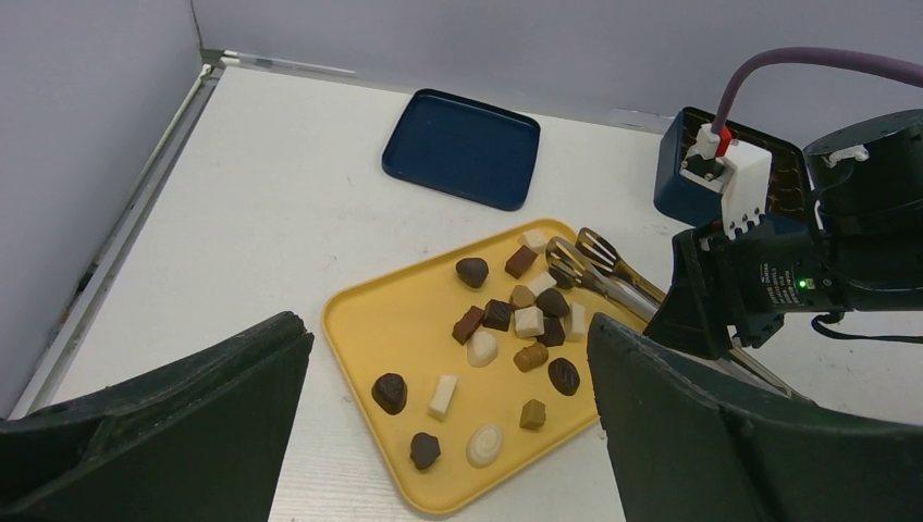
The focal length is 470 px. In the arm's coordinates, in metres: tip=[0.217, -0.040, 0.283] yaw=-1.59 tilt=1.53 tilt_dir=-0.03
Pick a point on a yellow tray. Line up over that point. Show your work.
Yellow tray: at (392, 315)
Where the gripper would land: (387, 498)
Gap right in the picture ≈ -0.012 m
Gap up in the picture ≈ 0.163 m
Picture right, in the arm's axes = (cos(yaw), sin(yaw)) = (cos(-1.59), sin(-1.59)) = (-0.019, -1.000)
Picture up, in the arm's axes = (-sin(yaw), cos(yaw)) = (1.000, -0.019)
Move = gap right * picture right + gap up * picture up = -0.012 * (-0.019, -1.000) + 0.163 * (1.000, -0.019) = (0.163, 0.009) m
New position = tip + move = (0.217, -0.040) + (0.163, 0.009) = (0.380, -0.031) m
Length of the move = sqrt(0.163^2 + 0.009^2) = 0.163 m
Lined up before the move (within 0.02 m)? 0.163 >= 0.02, so no
